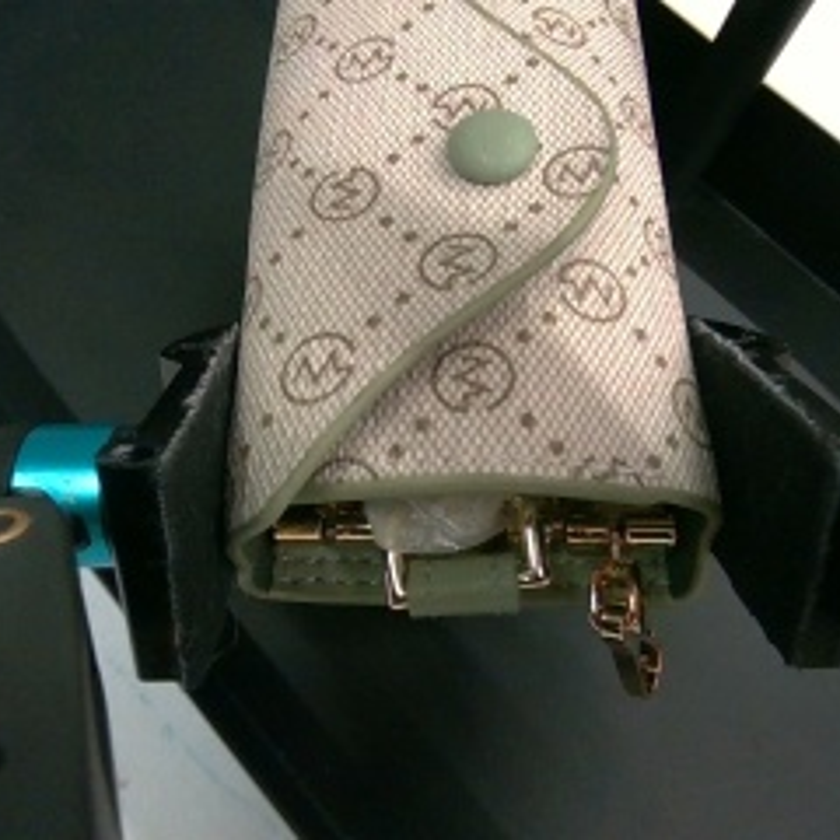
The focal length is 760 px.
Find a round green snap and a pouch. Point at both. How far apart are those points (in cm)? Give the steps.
Round green snap: pixel (495, 145), depth ≈ 9.1 cm
Pouch: pixel (453, 316), depth ≈ 8.5 cm
Offset in the image plane ≈ 2.2 cm
Depth offset = 9.1 - 8.5 = 0.6 cm
Straight-line distance = √(offset in the image plane² + depth offset²) = √(2.2² + 0.6²) = 2.3 cm
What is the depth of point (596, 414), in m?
0.083
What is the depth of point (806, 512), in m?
0.075
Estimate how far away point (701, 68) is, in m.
0.147
